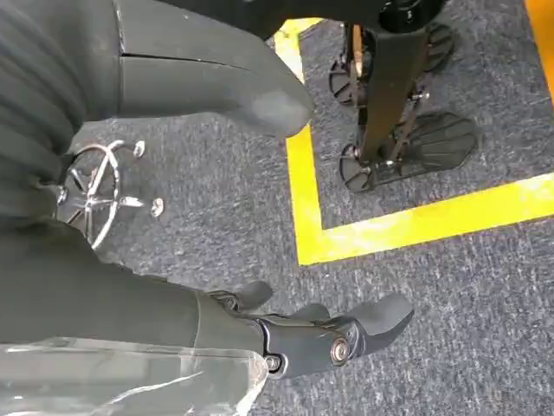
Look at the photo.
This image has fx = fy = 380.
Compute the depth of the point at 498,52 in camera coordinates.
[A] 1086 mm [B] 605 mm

B

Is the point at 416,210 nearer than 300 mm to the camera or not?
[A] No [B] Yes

A

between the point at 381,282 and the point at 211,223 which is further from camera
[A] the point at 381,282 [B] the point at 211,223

B

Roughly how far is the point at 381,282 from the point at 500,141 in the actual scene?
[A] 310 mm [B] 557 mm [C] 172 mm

A

